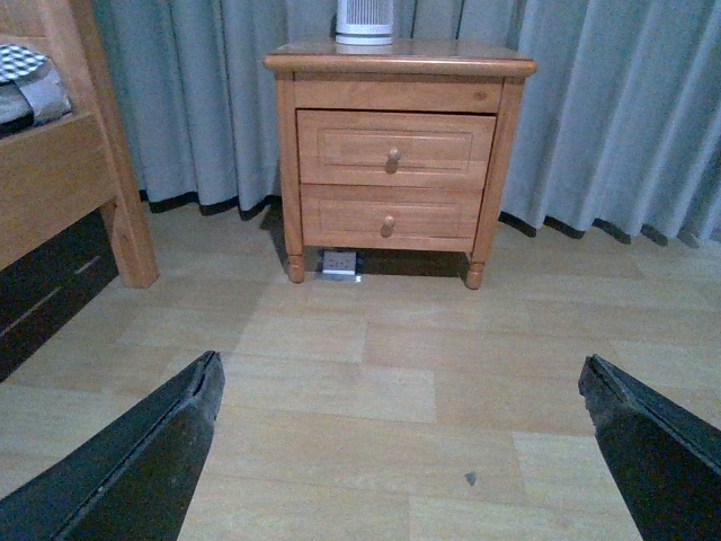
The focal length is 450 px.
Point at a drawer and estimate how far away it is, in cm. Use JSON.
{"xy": [346, 147], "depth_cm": 89.0}
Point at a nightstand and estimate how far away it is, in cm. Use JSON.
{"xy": [397, 132], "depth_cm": 87.3}
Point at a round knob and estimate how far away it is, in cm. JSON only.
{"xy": [389, 220], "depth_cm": 96.3}
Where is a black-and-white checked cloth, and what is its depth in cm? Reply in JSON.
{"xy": [18, 61], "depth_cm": 74.0}
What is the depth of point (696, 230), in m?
1.232
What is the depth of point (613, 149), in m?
1.207
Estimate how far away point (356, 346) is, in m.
0.882
